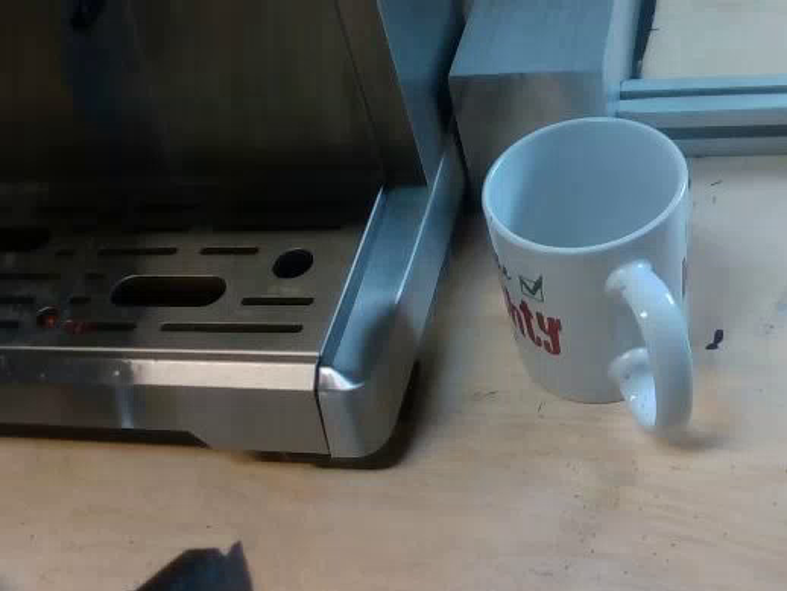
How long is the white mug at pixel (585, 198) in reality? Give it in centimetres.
Roughly 12.1 centimetres.
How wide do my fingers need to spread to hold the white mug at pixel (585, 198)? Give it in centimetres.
That'd be about 7.6 centimetres.
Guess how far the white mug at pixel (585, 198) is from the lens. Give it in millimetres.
415 millimetres, roughly.
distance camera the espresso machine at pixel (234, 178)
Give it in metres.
0.465 metres or so.
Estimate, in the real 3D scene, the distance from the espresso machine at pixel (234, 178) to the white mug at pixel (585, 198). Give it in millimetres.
About 179 millimetres, straight-line.
